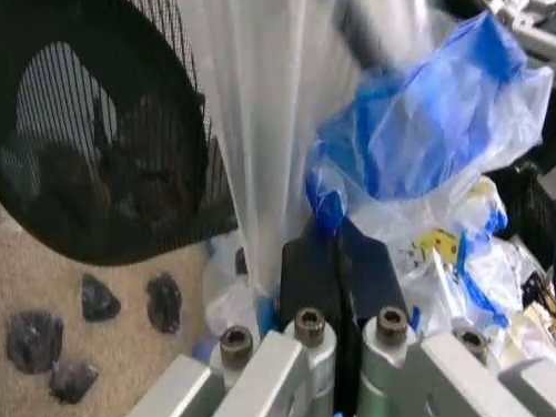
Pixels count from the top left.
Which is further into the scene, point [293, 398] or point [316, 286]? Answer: point [316, 286]
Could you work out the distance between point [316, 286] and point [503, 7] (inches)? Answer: 7.4 inches
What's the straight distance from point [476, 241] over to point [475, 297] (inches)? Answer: 3.5 inches
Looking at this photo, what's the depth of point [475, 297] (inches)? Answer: 27.9 inches
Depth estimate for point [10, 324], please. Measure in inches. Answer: 16.9 inches
